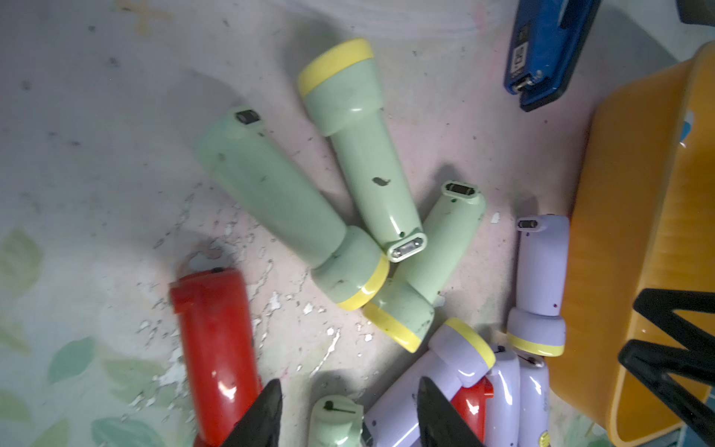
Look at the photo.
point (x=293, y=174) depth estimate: 13.1 cm
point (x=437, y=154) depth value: 20.4 cm
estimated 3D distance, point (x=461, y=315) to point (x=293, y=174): 19.9 cm
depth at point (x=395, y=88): 18.3 cm
